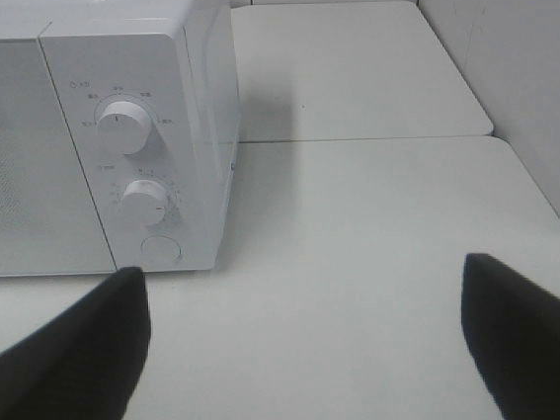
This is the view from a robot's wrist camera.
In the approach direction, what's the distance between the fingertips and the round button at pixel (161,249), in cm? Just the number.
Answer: 30.6
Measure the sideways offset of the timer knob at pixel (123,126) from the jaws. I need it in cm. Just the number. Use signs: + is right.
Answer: -12.6
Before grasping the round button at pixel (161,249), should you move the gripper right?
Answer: No.
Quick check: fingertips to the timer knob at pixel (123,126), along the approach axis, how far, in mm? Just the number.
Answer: 256
